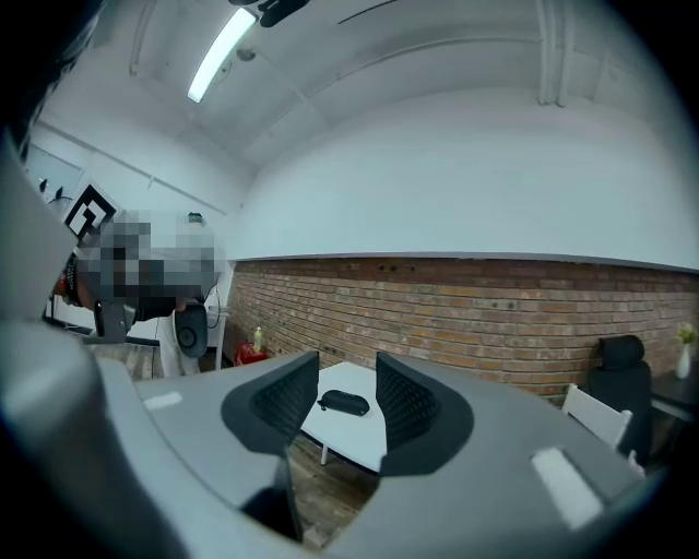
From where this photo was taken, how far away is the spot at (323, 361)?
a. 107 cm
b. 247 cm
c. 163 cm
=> a.
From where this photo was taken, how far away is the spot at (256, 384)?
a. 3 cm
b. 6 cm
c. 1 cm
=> b.
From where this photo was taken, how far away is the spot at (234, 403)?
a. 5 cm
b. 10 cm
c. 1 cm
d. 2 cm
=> a.
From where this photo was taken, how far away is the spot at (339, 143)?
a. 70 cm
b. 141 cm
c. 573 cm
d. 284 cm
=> b.
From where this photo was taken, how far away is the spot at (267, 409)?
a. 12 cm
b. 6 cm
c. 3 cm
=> b.
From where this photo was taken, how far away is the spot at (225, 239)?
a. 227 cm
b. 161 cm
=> a.
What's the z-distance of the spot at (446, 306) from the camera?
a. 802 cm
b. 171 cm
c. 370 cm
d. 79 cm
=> d.
